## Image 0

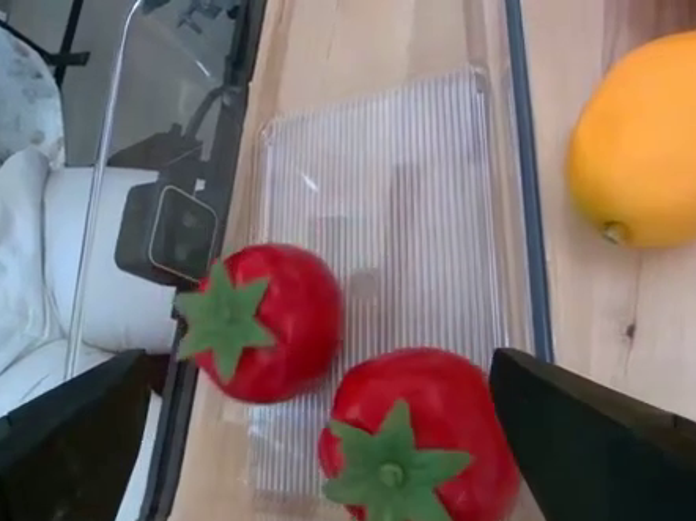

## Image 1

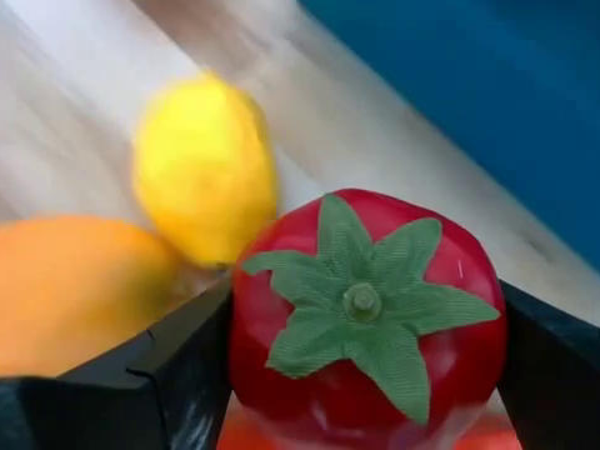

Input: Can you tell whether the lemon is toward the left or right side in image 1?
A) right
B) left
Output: B) left
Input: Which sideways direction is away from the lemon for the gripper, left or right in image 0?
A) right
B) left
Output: B) left
